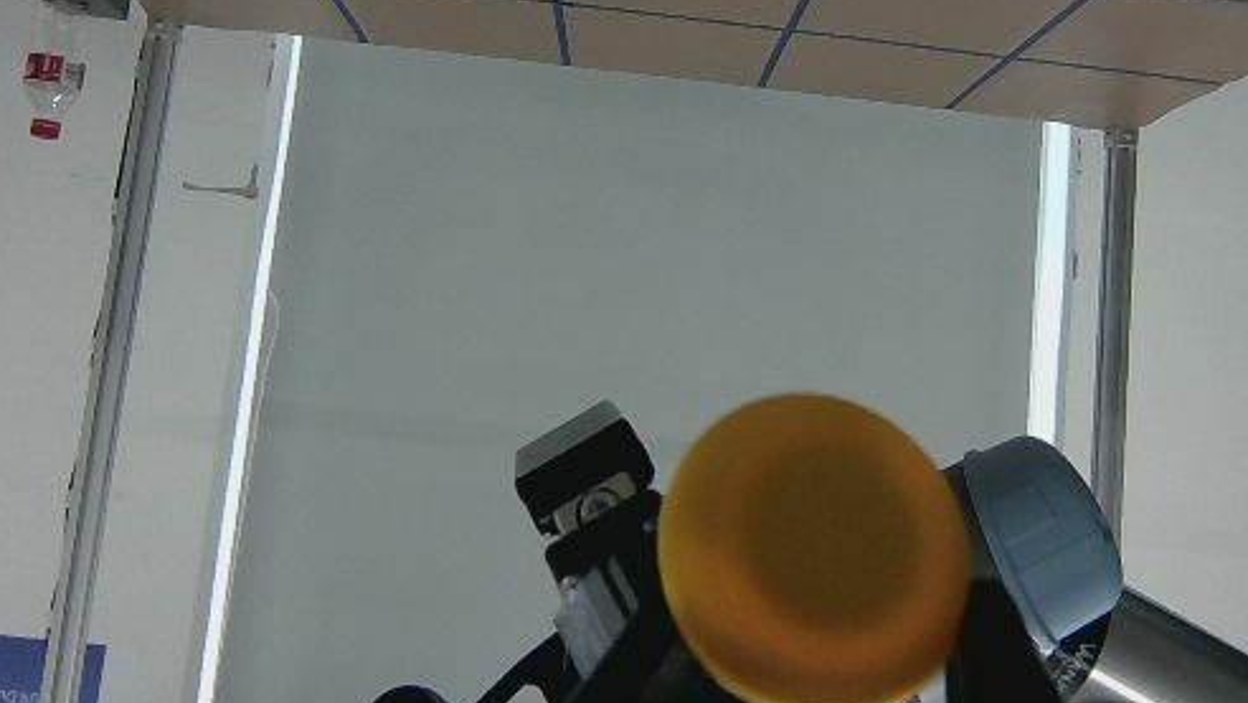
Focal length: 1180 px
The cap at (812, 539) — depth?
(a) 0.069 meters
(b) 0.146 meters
b
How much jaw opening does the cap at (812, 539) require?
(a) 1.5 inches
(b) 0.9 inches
a
